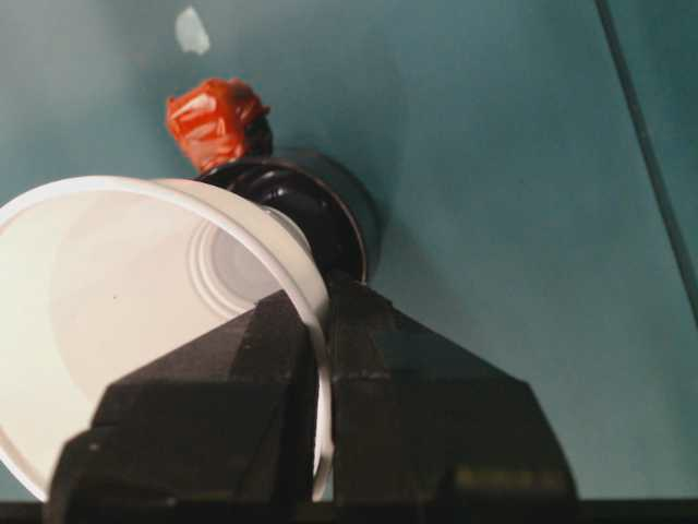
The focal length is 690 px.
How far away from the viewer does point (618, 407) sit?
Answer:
0.296 meters.
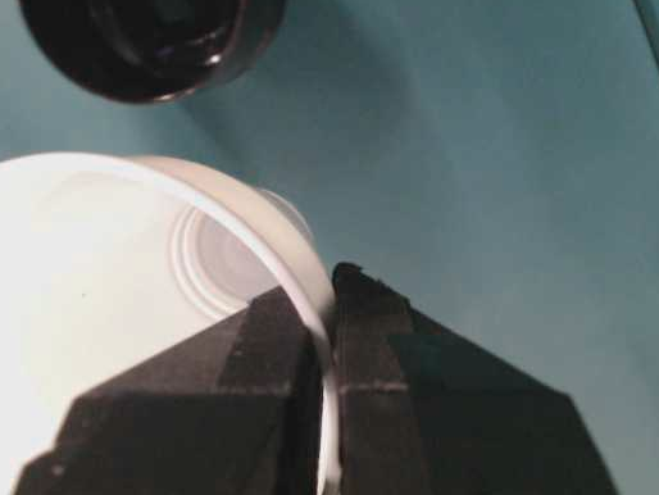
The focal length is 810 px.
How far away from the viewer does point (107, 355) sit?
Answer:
0.158 meters.
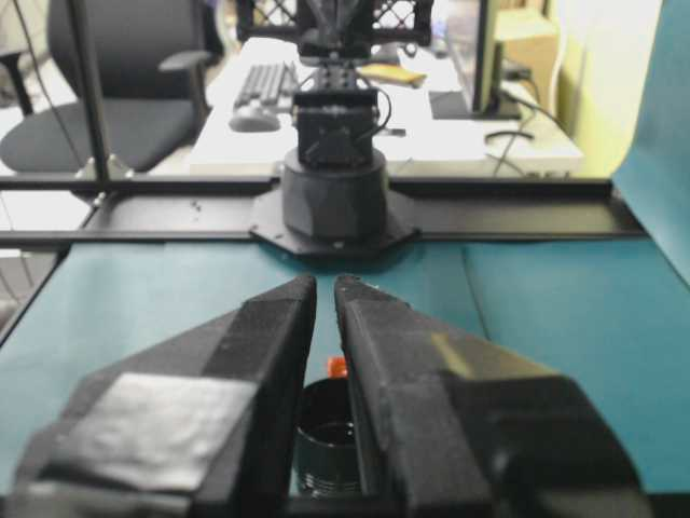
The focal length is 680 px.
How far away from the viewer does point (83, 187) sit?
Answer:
0.893 meters.
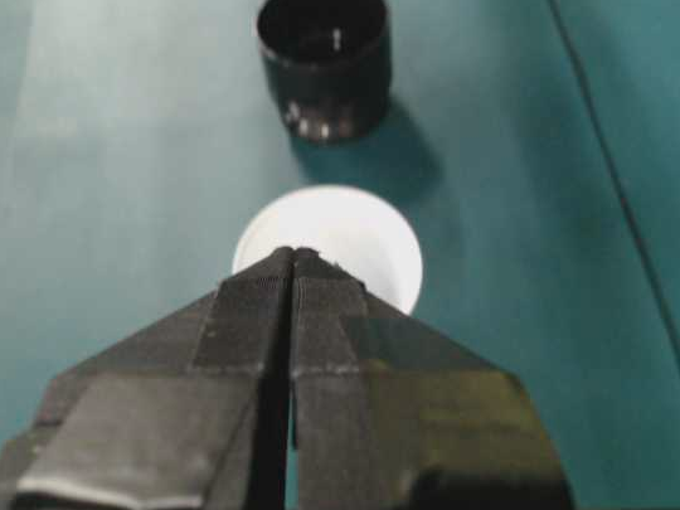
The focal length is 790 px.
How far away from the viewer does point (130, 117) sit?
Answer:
0.475 meters.
